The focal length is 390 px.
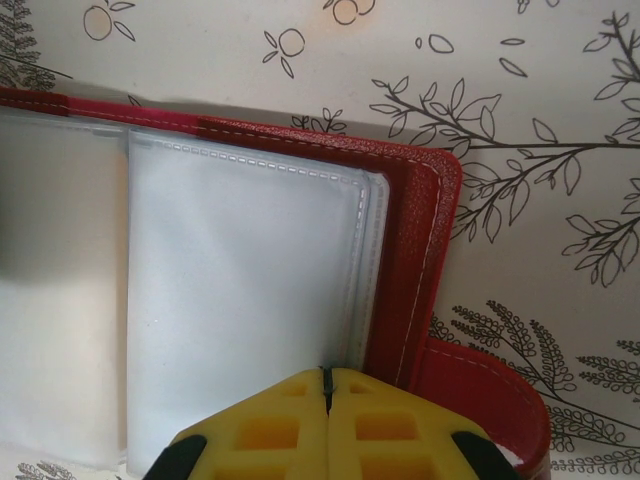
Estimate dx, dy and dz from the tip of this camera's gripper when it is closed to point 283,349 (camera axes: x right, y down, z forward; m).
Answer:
(-0.011, -0.009, 0.000)

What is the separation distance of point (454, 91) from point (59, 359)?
5.04 inches

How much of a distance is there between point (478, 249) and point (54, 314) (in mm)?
114

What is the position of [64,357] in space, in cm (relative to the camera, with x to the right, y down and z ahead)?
(-7.6, 3.5, 11.4)

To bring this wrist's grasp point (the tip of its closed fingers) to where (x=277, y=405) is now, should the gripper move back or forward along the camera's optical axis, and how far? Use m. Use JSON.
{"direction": "back", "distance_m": 0.021}

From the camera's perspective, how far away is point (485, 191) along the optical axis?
78 mm

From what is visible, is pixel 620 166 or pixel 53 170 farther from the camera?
pixel 53 170

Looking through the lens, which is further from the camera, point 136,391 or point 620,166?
point 136,391

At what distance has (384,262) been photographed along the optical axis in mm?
84

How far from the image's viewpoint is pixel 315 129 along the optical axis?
0.282 feet

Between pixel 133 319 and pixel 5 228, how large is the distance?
4.5 centimetres

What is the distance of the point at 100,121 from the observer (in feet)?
0.32

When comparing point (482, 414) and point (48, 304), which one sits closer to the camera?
point (482, 414)

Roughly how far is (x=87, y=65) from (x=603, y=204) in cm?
12.3

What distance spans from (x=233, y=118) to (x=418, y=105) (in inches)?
1.65

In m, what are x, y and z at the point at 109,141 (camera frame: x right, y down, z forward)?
(-0.051, -0.024, 0.093)

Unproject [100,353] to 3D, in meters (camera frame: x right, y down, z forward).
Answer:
(-0.063, 0.032, 0.110)

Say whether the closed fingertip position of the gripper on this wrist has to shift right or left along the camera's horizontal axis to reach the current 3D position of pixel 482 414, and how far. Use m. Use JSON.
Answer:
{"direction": "right", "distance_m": 0.035}

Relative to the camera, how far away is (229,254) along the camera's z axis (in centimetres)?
9.0

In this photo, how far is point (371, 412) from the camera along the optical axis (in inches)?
2.76

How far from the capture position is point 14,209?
0.10 meters

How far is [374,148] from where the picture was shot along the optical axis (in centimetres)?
8.1

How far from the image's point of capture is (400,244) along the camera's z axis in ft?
0.27

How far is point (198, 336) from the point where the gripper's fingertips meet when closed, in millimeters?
35
